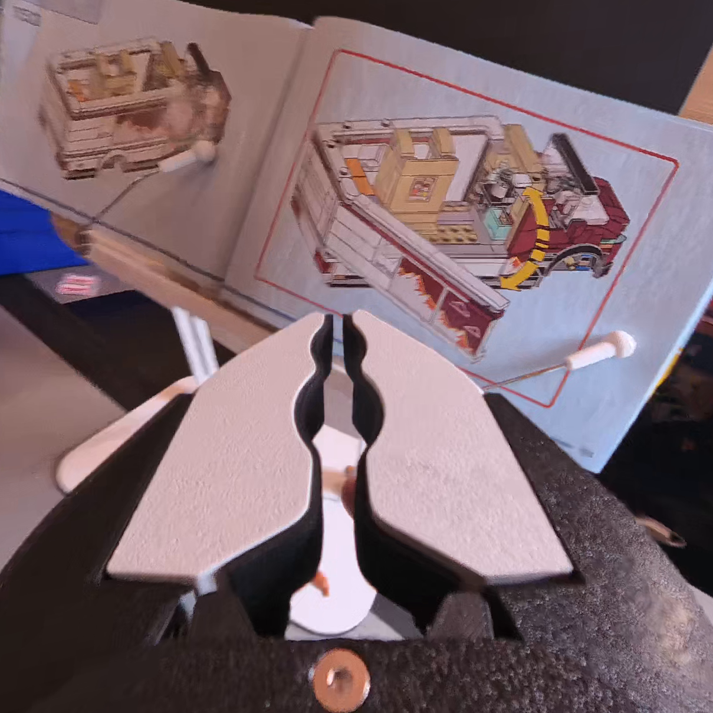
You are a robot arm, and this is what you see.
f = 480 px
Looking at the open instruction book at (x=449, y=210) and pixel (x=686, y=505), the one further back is pixel (x=686, y=505).
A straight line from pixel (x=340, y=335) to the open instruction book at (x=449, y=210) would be 66 millimetres long.
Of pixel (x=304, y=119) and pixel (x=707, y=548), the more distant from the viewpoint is pixel (x=707, y=548).
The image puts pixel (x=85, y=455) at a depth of 329 millimetres.
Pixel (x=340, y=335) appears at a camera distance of 197 millimetres.
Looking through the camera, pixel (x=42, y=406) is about 364 millimetres away.
